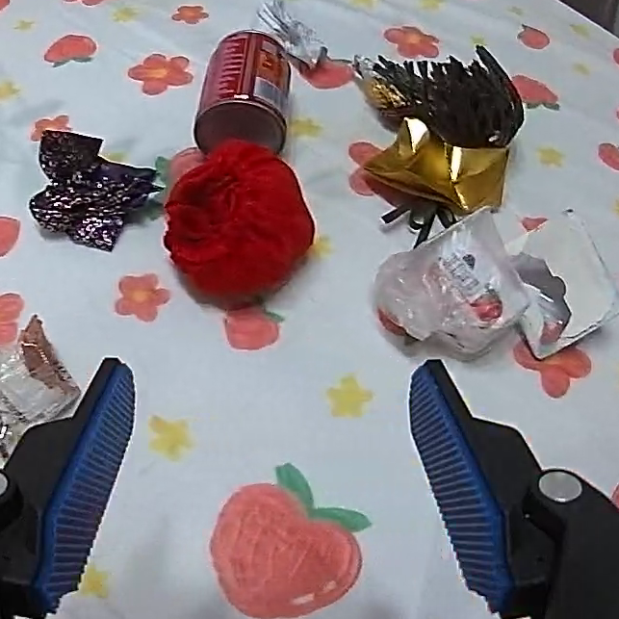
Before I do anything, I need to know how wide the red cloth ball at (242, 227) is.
about 86 millimetres
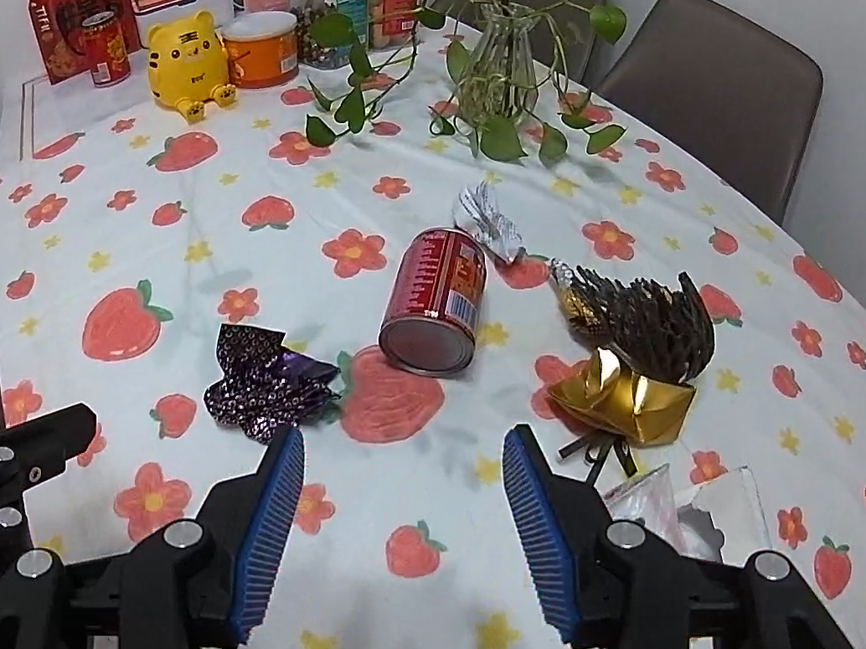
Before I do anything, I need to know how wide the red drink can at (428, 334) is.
about 58 millimetres
